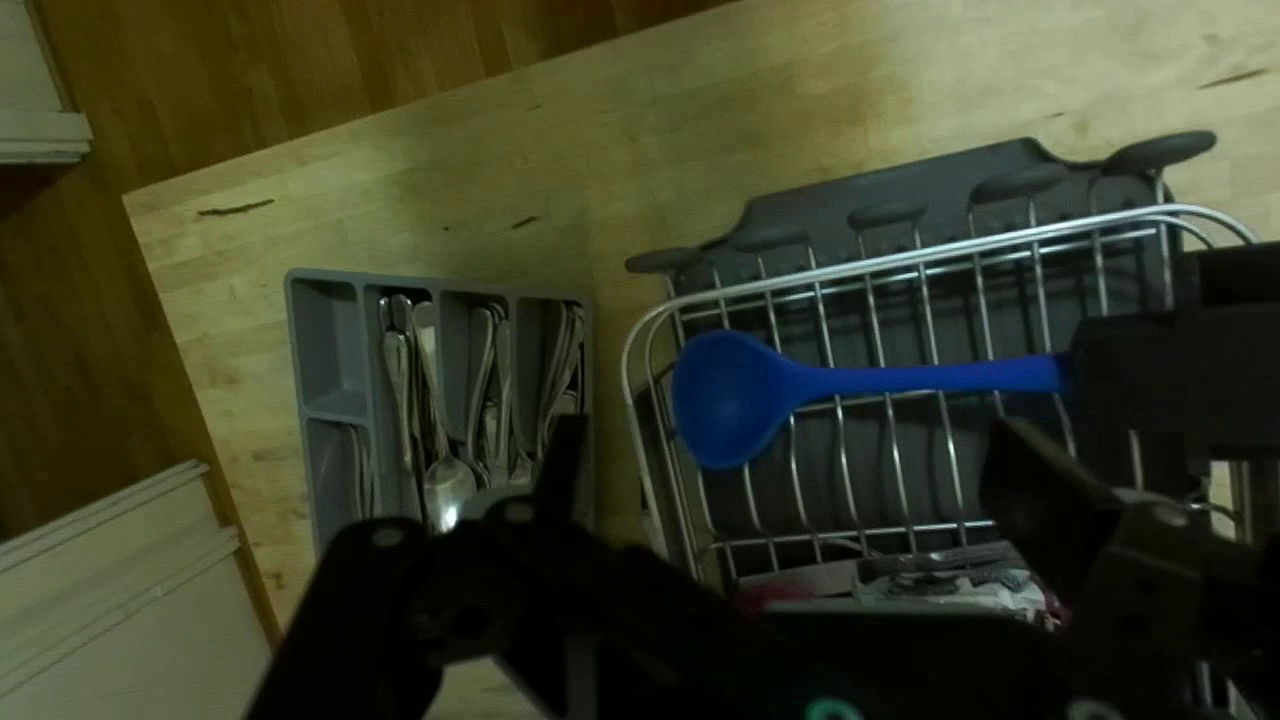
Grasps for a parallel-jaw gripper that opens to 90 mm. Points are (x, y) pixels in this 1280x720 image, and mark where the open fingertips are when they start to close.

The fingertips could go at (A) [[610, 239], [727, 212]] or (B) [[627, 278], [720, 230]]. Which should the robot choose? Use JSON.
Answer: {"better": "B", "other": "slips"}

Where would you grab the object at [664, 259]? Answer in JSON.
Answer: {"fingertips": [[667, 227], [677, 284]]}

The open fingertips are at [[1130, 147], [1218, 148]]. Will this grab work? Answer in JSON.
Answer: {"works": false, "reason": "finger_hits_object"}

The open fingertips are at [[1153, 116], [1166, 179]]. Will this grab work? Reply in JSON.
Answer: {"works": true}

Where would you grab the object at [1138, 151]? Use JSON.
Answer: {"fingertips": [[1144, 116], [1151, 187]]}

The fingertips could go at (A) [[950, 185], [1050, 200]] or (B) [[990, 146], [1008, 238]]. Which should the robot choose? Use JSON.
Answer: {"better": "B", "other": "slips"}

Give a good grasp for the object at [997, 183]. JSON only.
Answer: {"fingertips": [[1011, 158], [1024, 215]]}

